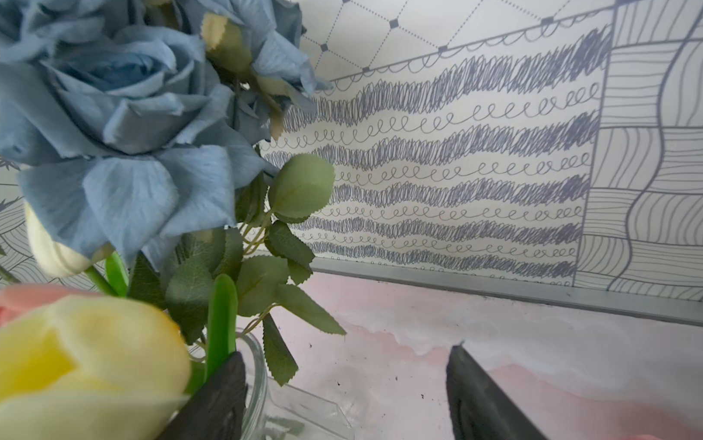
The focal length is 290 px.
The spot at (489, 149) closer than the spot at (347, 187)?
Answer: Yes
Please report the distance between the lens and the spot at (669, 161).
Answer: Approximately 22.7 centimetres
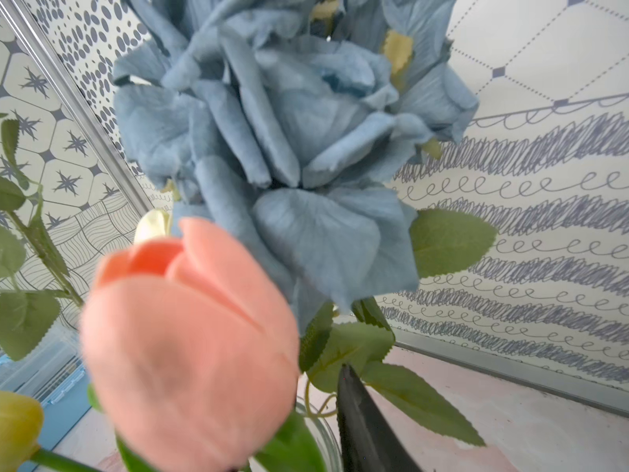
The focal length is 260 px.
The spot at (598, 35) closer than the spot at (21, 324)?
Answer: No
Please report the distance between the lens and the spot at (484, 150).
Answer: Approximately 23.4 centimetres
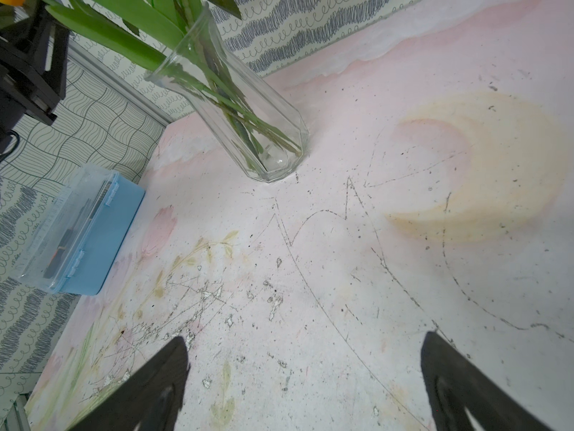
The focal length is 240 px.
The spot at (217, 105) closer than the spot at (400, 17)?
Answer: Yes
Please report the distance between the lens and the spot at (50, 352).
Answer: Approximately 61.4 centimetres
